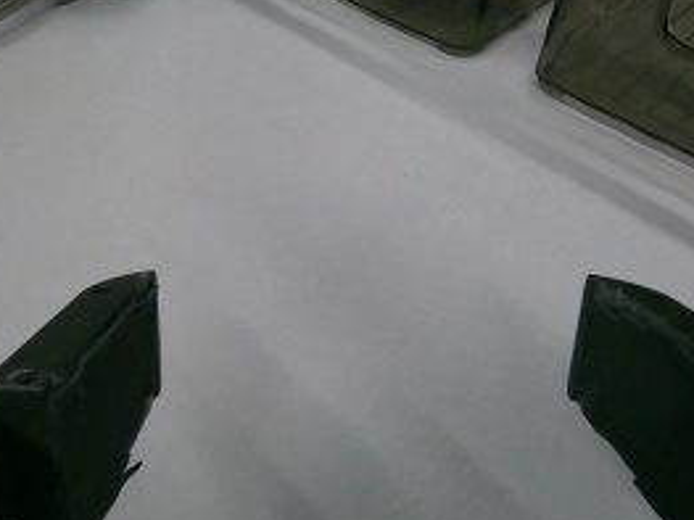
The nearer to the camera, of the spot at pixel x=602, y=6 and the spot at pixel x=436, y=468, is the spot at pixel x=436, y=468.
Of the spot at pixel x=576, y=72 and the spot at pixel x=17, y=318, the one with the larger depth is the spot at pixel x=576, y=72.
Seen from the camera, the spot at pixel x=531, y=241 lies at a depth of 0.163 m.
Seen from the camera, the spot at pixel x=278, y=220 lies at a depth of 0.169 m.
The spot at pixel x=157, y=122 lies at roughly 0.199 m from the camera.
The real-world distance between the spot at pixel x=436, y=468 and the spot at pixel x=278, y=220 is approximately 0.082 m.
